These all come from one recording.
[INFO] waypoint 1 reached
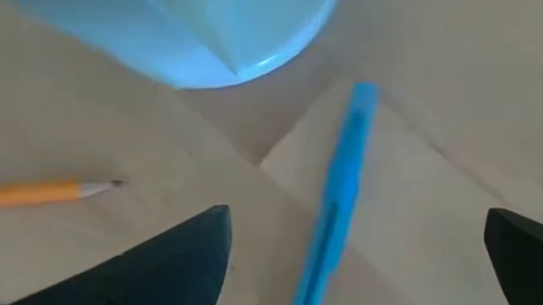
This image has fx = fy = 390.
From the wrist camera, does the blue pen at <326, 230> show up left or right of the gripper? In this image, the blue pen at <326, 230> sits on the gripper's left.
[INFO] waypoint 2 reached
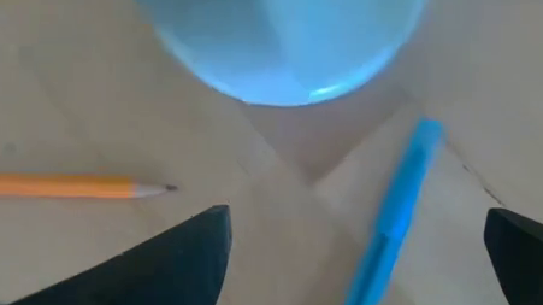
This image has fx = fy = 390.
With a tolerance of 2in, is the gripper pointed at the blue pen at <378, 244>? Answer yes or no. Yes
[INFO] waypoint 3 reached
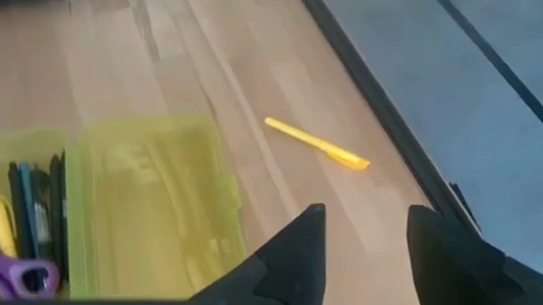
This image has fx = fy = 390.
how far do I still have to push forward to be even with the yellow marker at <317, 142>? For the fingertips to be even with the yellow marker at <317, 142>, the arm must advance 14in.
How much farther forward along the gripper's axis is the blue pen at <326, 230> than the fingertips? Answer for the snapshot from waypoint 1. Projected onto the approach axis, the distance from the fingertips to the blue pen at <326, 230> comes to 1in.
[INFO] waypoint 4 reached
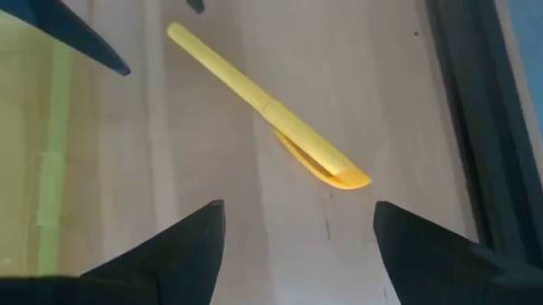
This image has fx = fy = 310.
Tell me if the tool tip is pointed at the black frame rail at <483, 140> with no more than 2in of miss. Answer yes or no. No
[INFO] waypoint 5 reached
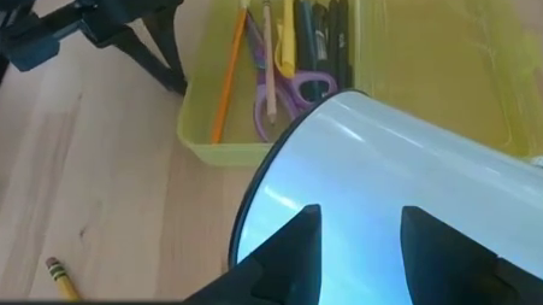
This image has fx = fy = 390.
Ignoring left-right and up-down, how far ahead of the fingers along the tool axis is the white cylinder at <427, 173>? To be level with the white cylinder at <427, 173>, the gripper must still advance 1in.
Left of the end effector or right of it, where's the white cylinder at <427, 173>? The lateral correction needed for the white cylinder at <427, 173> is to the right.
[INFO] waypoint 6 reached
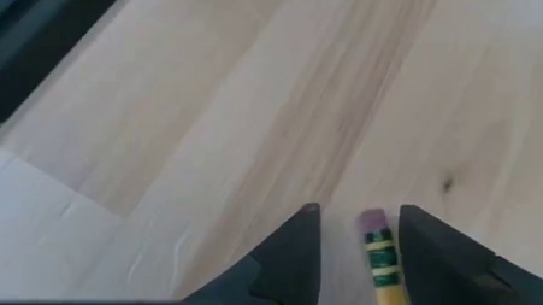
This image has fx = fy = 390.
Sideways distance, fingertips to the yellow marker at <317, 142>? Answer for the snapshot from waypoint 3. Measured left/right from the fingertips, the yellow marker at <317, 142> sits 1in left.
